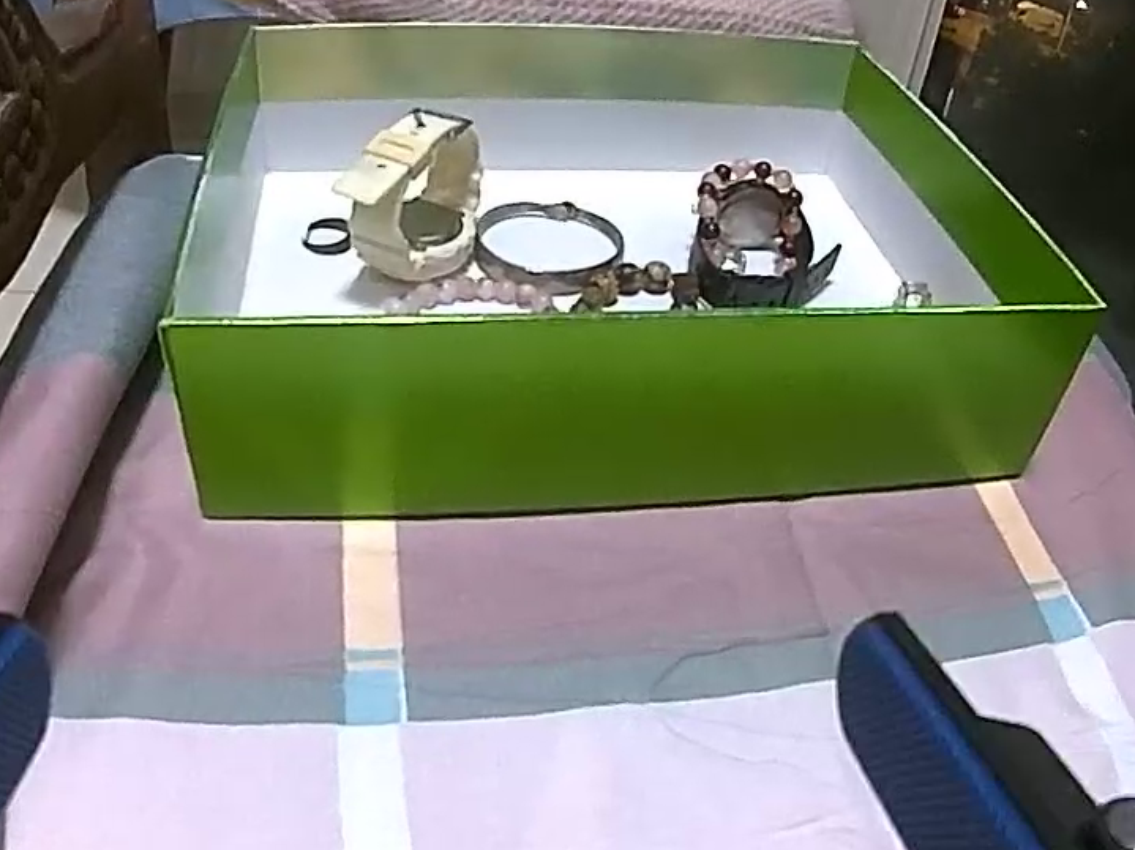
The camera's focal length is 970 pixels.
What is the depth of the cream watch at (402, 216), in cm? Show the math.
Physical size ~ 6.3 cm
Edge pixels: (394, 277), (418, 109)
Size in pixels = sqrt((418 - 394)**2 + (277 - 109)**2) = 170 px
Depth = focal length * physical size / size in pixels = 970 * 6.3 / 170 = 35.9 cm
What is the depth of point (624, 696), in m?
0.233
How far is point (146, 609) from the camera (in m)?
0.248
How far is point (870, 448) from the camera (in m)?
0.273
